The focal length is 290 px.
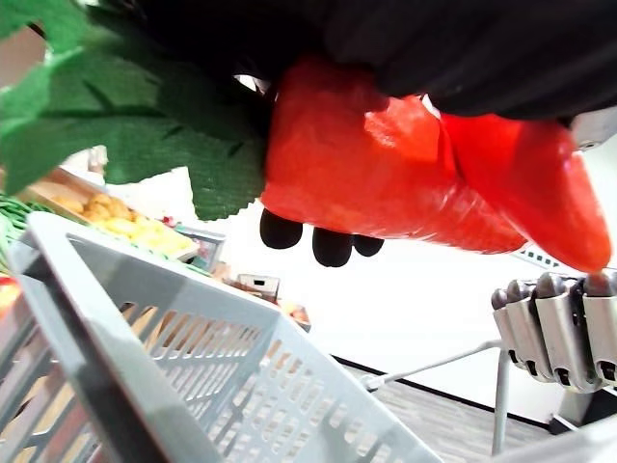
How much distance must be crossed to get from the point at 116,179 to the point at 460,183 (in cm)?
9.5

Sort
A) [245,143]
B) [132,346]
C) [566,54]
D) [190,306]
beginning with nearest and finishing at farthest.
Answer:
[566,54]
[245,143]
[132,346]
[190,306]

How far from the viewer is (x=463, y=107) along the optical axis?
0.191ft

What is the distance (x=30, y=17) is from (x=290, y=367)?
316 mm

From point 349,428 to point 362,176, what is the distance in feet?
0.921

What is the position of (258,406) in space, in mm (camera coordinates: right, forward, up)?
(-60, 307, -173)

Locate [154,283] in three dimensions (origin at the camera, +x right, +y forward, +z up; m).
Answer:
(-0.104, 0.189, -0.028)

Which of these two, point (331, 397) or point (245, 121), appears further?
point (331, 397)

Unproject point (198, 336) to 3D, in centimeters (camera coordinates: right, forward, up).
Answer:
(-9.8, 24.2, -7.9)

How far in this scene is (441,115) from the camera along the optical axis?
90 millimetres

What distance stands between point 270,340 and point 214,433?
102mm

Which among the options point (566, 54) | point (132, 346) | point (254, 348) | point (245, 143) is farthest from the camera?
point (254, 348)

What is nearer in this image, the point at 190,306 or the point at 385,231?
the point at 385,231

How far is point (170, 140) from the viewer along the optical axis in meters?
0.063

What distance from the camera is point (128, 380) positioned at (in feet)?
0.298

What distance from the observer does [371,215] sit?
87 millimetres

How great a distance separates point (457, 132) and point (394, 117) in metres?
0.023

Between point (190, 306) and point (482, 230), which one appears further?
point (190, 306)

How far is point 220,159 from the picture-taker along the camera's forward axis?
0.229 feet

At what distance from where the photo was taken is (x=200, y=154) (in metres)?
0.067

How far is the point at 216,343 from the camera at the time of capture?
265 mm

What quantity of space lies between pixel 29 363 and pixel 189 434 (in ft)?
0.312

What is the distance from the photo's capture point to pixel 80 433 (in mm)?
134
